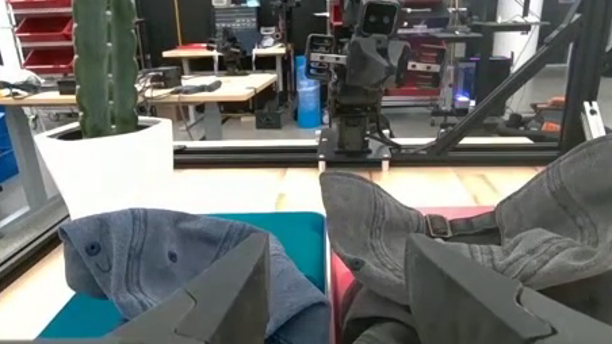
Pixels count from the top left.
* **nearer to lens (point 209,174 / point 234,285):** Point 234,285
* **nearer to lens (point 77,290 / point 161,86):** Point 77,290
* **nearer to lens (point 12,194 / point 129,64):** Point 129,64
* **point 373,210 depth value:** 29 cm
